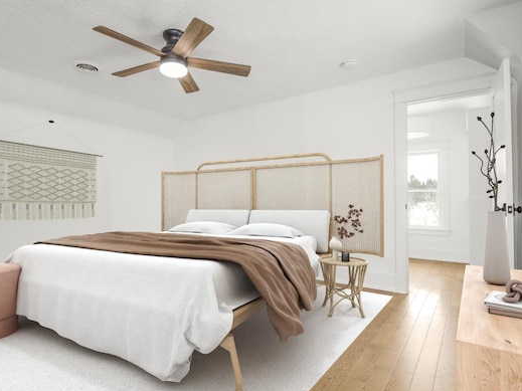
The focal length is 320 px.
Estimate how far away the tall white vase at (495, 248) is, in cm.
163.2
